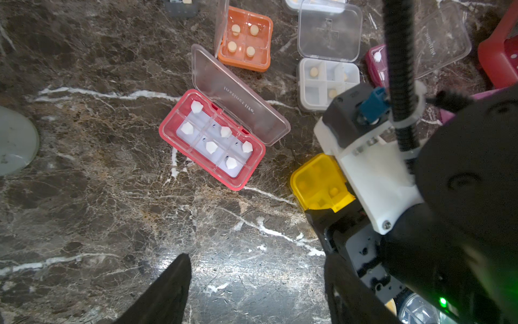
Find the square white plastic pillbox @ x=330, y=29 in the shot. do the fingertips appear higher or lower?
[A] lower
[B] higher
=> A
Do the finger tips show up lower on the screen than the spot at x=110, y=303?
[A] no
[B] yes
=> A
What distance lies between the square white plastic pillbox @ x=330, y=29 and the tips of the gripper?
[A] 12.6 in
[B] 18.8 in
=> A
